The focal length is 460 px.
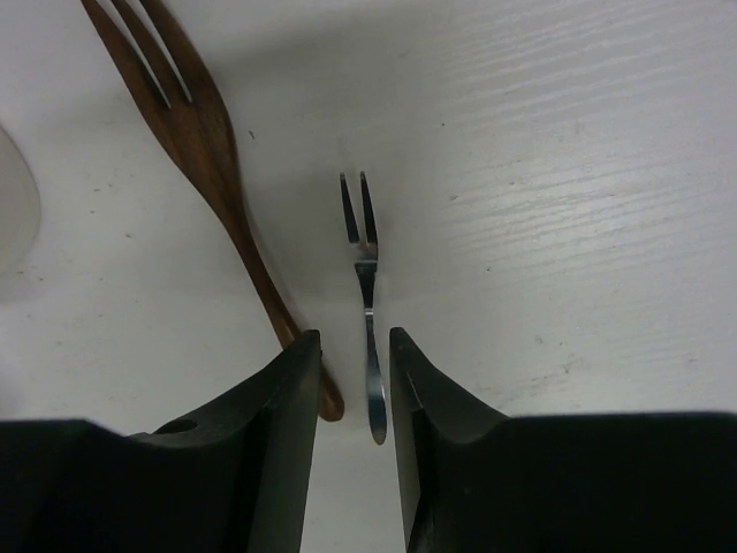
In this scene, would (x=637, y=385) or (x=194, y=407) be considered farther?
(x=194, y=407)

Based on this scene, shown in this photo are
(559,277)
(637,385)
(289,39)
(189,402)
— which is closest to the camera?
(289,39)

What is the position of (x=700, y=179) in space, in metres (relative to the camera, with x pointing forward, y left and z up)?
(0.135, -0.099, 0.030)

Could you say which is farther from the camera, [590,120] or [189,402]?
[189,402]

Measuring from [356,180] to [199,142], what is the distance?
0.160 ft

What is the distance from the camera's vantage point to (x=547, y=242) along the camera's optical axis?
0.491ft

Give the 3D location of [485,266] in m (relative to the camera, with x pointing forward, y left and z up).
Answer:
(0.156, -0.039, 0.004)

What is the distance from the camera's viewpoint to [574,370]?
0.177 m

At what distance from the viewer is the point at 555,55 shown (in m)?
0.121

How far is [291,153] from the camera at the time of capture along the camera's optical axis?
0.140 metres

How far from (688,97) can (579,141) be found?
0.029 m

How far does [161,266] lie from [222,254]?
0.082 feet

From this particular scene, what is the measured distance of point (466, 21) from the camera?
11.8 cm

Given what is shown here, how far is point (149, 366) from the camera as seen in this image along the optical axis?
192 millimetres

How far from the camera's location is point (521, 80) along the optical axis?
12.4 cm

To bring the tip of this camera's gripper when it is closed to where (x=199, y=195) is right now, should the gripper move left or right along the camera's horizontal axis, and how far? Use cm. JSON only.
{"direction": "left", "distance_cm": 5.1}

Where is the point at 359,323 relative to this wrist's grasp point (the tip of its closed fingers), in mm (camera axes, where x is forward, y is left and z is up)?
(23, -1, 3)

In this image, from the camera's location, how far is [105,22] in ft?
0.401

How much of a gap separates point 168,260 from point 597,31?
15.1 centimetres

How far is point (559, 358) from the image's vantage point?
0.572 feet

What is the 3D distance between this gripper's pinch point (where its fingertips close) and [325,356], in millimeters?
37

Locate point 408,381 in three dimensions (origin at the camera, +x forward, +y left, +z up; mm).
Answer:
(96, -8, -22)

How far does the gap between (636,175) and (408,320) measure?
0.088m

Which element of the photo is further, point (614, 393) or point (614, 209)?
point (614, 393)

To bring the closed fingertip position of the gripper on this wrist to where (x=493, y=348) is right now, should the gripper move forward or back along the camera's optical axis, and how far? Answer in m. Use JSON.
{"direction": "forward", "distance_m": 0.025}

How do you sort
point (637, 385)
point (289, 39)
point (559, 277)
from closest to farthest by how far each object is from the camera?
1. point (289, 39)
2. point (559, 277)
3. point (637, 385)

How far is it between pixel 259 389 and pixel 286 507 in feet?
0.079
